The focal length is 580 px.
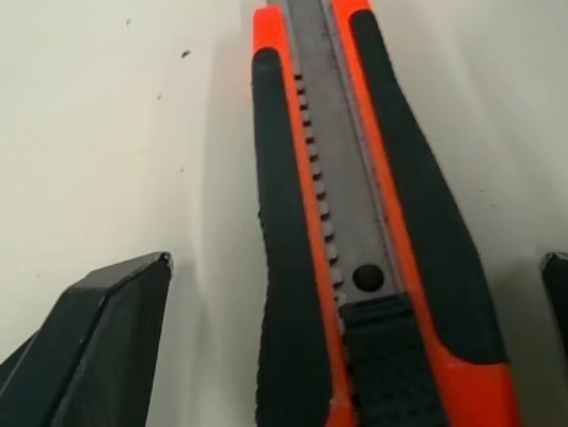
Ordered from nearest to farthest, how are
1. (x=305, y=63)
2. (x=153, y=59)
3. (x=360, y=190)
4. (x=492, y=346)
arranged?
(x=492, y=346) → (x=360, y=190) → (x=305, y=63) → (x=153, y=59)

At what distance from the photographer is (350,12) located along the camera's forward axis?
0.13 m

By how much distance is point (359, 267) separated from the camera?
0.301 ft

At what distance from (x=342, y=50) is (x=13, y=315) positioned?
83 millimetres

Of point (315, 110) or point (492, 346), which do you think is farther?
point (315, 110)

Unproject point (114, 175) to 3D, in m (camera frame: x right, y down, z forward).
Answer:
(-0.036, -0.008, 0.124)

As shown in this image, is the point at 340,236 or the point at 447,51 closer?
the point at 340,236

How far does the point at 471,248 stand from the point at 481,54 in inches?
2.27

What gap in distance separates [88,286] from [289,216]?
0.114 ft

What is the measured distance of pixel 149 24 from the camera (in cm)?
15.1

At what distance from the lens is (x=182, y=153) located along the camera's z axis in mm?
125

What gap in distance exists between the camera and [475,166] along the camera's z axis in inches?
4.42

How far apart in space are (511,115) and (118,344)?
8.7 cm

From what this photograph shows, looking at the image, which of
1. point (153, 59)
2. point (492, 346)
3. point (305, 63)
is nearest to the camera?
point (492, 346)

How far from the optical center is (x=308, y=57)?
0.407 feet

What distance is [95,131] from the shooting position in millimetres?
132

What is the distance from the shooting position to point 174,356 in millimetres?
100

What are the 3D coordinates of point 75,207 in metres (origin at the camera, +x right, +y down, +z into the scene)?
(-0.043, -0.001, 0.122)

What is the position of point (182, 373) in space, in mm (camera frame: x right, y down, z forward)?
(-17, 28, 98)

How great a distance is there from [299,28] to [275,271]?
0.209 feet

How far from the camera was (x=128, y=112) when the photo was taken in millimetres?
134

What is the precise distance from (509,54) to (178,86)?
0.07 meters
